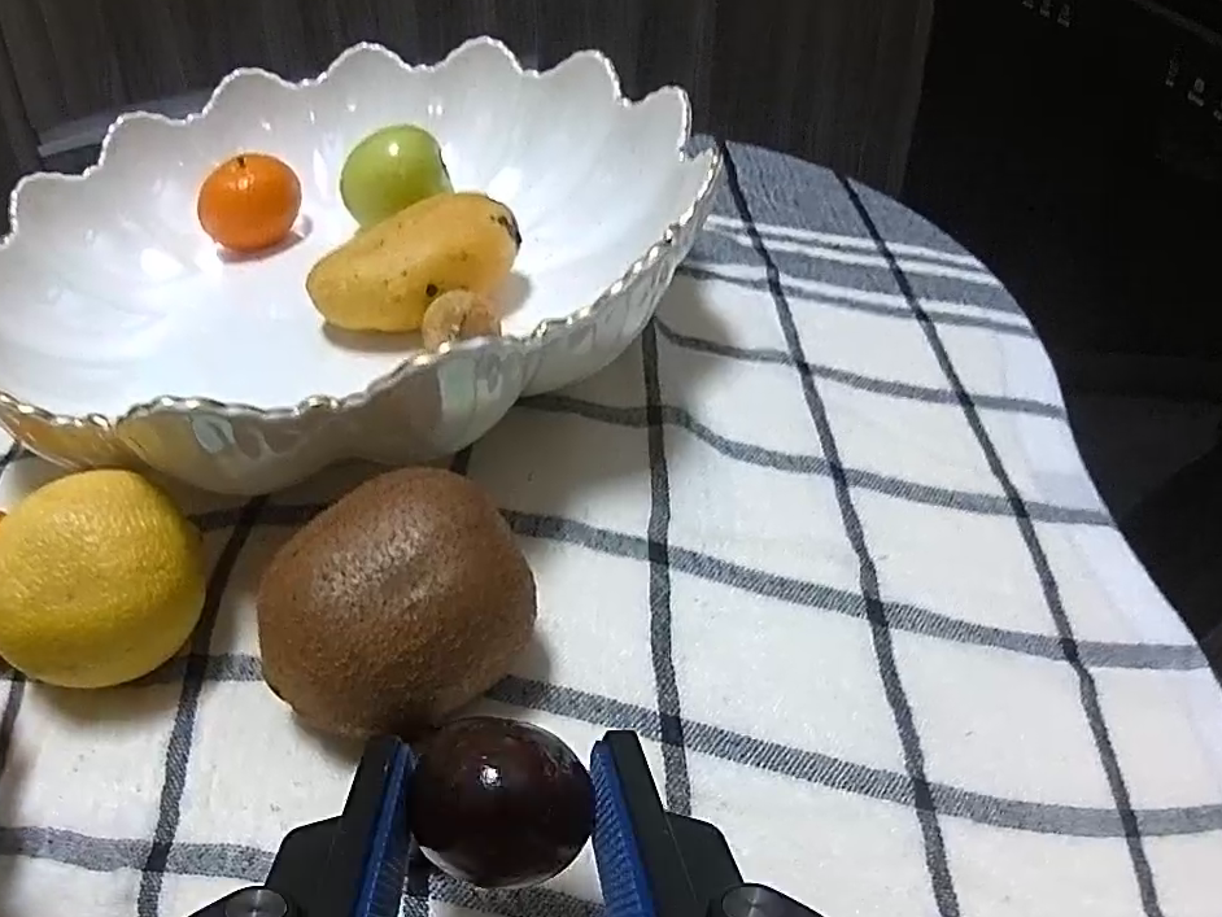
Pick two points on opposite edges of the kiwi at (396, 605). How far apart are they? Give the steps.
Physical size ≈ 6.1 cm
Edge pixels: (273, 688), (509, 531)
Size in the image = sqrt((509 - 273)^2 + (688 - 531)^2) = 283 px
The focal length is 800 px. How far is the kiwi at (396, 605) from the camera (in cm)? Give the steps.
Depth = focal length * physical size / size in the image = 800 * 6.1 / 283 = 17.2 cm
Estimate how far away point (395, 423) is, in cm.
18.5
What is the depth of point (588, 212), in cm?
30.2
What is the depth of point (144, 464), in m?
0.190
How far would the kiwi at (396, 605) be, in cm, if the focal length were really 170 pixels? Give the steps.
Depth = focal length * physical size / size in the image = 170 * 6.1 / 283 = 3.7 cm
